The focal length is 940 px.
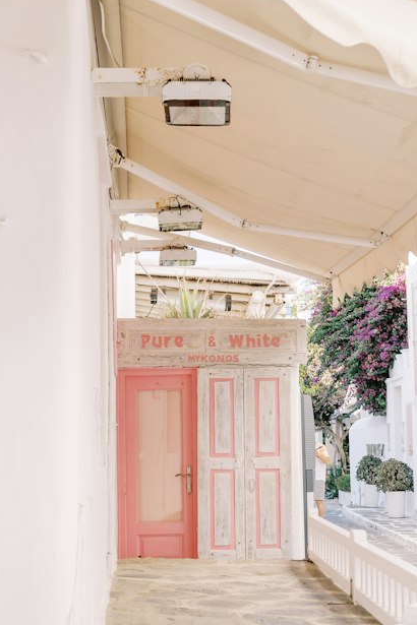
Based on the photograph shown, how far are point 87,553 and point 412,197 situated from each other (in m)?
3.23

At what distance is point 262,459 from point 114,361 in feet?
8.79

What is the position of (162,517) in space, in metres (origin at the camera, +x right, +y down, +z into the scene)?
(-0.56, 2.49, 11.16)

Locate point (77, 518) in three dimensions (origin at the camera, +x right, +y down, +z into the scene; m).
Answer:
(-0.57, 0.89, 3.98)

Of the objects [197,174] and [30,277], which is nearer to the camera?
[30,277]

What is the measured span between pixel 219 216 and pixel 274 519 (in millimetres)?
4224

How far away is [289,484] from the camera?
36.3ft

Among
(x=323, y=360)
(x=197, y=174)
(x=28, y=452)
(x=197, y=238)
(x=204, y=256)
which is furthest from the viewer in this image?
(x=323, y=360)

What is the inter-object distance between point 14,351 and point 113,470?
532 cm

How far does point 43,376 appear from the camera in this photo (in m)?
3.57

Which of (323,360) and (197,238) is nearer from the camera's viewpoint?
(197,238)

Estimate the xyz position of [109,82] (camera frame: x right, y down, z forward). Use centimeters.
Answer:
(-52, -119, 506)

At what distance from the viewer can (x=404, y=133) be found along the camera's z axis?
209 inches

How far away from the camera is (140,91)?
16.2ft

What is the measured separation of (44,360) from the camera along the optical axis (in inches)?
141

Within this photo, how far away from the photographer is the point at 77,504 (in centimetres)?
399

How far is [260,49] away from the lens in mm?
4177

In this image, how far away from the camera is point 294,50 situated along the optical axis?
13.9ft

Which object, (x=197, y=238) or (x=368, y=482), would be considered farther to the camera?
(x=368, y=482)

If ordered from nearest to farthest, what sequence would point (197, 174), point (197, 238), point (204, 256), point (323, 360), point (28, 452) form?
point (28, 452) → point (197, 174) → point (197, 238) → point (204, 256) → point (323, 360)

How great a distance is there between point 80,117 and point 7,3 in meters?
0.70

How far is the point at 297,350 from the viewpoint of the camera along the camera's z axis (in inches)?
455

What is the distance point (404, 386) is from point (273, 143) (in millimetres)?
19692
